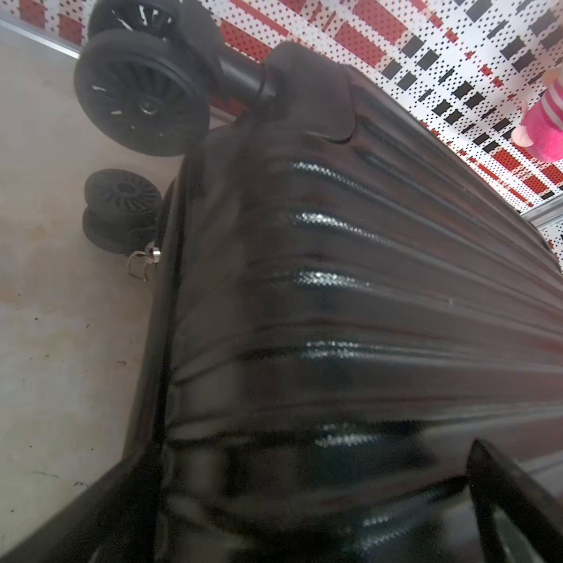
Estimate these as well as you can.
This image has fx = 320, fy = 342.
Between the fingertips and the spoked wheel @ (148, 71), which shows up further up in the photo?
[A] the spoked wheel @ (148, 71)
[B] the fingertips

[A] the spoked wheel @ (148, 71)

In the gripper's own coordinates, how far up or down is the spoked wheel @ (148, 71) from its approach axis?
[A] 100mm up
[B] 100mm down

[A] 100mm up

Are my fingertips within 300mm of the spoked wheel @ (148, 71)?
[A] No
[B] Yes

[B] Yes

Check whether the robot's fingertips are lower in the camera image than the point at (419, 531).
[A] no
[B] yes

[A] no

